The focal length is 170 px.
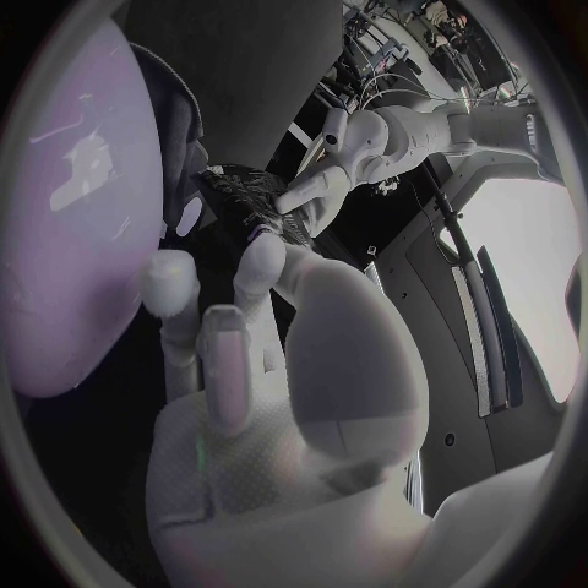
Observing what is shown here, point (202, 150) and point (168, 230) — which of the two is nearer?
point (202, 150)

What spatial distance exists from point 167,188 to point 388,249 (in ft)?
10.704

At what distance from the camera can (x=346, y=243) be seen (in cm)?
292.9

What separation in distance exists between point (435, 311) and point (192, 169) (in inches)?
81.92

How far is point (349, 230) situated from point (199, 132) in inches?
119.19

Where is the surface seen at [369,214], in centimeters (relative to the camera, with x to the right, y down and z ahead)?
(142.3, -112.5, 262.6)

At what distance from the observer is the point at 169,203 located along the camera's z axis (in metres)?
0.179

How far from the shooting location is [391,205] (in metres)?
2.451

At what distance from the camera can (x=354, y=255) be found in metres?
3.016

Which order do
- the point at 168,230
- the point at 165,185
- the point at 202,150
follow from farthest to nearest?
the point at 168,230
the point at 202,150
the point at 165,185

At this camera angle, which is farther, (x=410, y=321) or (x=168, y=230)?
(x=410, y=321)

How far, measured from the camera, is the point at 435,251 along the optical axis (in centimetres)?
168.6

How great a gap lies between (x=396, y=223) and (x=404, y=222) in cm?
17.8

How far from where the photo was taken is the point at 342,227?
2.809 m

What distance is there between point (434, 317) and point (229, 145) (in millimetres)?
2006

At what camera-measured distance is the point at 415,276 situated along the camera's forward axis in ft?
5.997

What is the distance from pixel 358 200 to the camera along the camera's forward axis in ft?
8.365

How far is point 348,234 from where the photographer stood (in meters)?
2.851

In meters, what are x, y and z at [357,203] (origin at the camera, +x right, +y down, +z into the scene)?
(1.177, -1.255, 2.586)

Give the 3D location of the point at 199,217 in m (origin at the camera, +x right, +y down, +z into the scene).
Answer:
(-0.228, -0.153, 0.360)

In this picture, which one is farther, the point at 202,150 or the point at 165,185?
the point at 202,150

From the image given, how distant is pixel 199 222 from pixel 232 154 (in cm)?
16.1

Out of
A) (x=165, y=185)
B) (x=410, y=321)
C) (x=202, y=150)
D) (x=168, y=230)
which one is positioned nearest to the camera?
(x=165, y=185)
